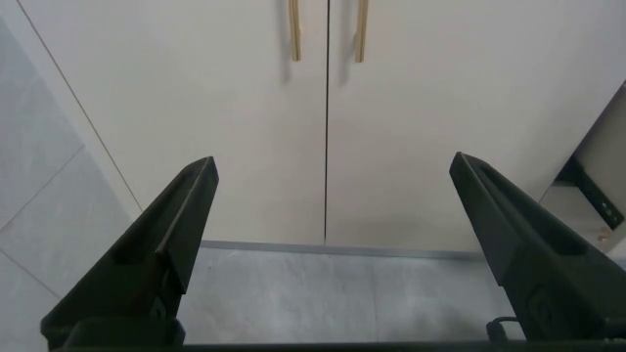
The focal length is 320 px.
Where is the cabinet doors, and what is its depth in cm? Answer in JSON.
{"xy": [412, 127], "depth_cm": 48.1}
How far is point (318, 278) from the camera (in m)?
0.76
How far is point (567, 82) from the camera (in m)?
0.42
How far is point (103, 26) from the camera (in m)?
0.40
